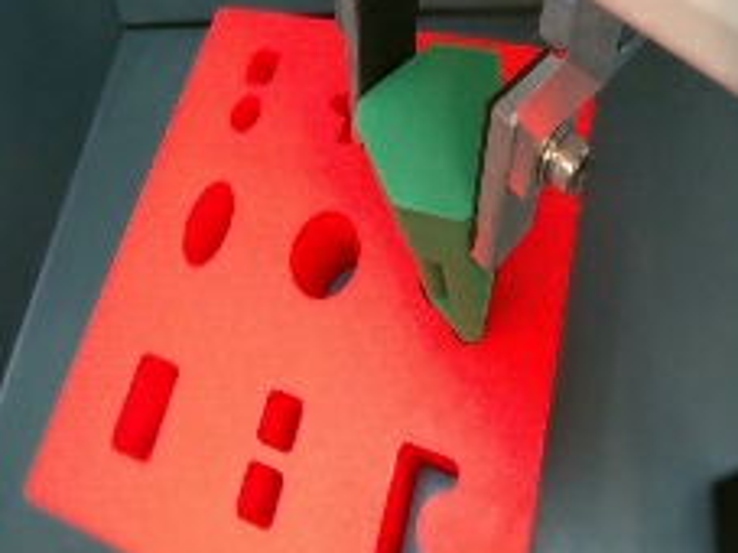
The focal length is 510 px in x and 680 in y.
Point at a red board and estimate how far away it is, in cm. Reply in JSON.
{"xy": [258, 440], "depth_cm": 22.4}
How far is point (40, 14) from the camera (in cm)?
34.9
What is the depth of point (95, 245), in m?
0.34
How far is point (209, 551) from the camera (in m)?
0.21
